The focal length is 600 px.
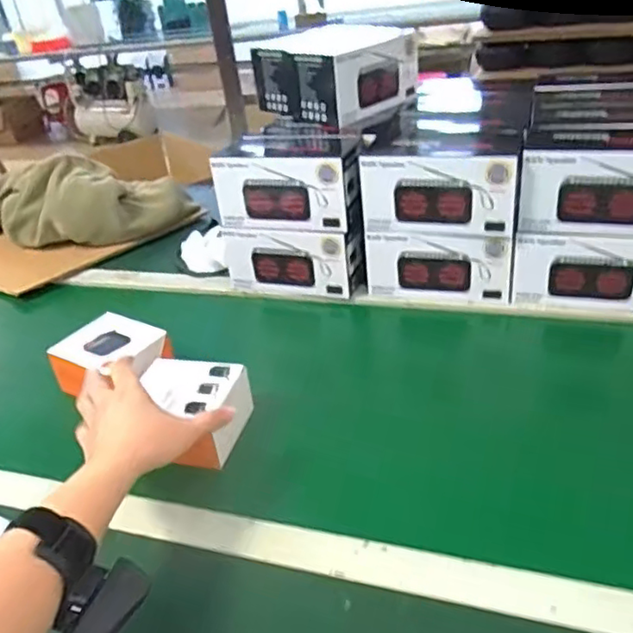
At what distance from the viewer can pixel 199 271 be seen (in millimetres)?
960

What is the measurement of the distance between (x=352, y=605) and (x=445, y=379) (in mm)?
473

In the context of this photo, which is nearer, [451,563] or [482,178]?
[451,563]

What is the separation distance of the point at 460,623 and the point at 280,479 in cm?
55.6

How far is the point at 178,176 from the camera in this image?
1.933 meters

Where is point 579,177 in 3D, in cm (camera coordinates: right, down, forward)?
(30.1, -15.9, 68.9)

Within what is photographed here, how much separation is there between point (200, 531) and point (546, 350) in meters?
0.515

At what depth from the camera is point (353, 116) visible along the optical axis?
871 mm

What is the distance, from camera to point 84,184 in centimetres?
100.7

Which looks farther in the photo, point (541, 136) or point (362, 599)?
point (541, 136)

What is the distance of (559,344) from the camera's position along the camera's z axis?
801 millimetres

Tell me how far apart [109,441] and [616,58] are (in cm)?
147.9

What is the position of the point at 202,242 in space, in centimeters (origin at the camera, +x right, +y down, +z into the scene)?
(-19.1, -12.3, 100.8)

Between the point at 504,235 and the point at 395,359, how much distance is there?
24.8cm

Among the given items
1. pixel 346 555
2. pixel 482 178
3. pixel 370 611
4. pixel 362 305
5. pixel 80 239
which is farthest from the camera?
pixel 80 239

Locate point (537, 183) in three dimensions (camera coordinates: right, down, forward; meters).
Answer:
(0.260, -0.157, 0.710)

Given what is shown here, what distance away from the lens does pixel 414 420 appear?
0.931 meters

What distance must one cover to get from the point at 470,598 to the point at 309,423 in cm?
50.8

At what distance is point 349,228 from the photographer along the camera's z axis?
2.651 feet

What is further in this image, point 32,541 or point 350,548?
point 350,548

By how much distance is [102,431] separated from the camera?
511mm

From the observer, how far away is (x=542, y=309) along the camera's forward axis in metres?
0.781

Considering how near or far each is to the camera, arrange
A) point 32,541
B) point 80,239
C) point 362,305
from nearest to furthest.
point 32,541, point 362,305, point 80,239
